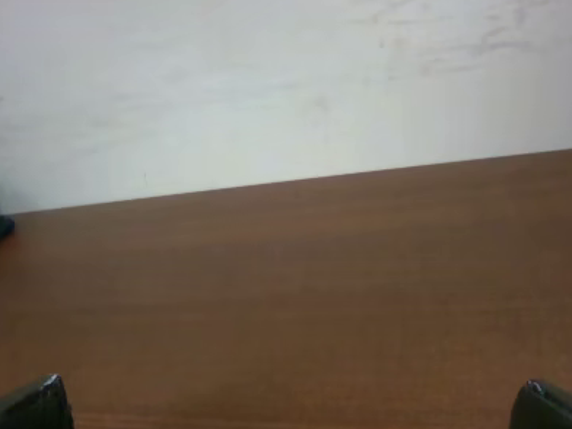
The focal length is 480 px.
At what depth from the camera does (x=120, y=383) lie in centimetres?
36.4

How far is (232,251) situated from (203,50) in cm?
25.8

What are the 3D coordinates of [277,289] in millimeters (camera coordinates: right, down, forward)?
(-7, 69, 433)

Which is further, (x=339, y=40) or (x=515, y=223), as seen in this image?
(x=339, y=40)

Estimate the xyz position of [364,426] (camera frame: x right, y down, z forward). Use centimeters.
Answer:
(4.8, 13.1, 28.6)

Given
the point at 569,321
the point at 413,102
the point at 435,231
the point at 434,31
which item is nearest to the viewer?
the point at 569,321

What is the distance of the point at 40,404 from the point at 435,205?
47.9 cm

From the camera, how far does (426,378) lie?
0.310 meters

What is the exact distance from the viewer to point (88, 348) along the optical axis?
411 millimetres

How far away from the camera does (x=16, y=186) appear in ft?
2.416

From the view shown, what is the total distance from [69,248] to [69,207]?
150 mm

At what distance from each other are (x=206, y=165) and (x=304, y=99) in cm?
16.7

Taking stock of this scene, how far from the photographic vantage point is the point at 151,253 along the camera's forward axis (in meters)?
0.544

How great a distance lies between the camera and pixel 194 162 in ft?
2.180

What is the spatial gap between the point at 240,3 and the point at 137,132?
224 millimetres

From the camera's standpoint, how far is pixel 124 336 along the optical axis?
41.6 cm

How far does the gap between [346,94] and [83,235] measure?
0.387m

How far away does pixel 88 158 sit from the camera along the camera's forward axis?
69.1 cm

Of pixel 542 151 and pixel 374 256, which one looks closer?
pixel 374 256

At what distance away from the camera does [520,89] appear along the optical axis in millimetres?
549

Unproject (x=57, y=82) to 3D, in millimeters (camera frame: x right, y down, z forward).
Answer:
(-307, -177, 640)

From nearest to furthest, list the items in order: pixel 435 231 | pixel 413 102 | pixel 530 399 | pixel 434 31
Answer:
1. pixel 530 399
2. pixel 435 231
3. pixel 434 31
4. pixel 413 102

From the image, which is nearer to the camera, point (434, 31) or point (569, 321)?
point (569, 321)
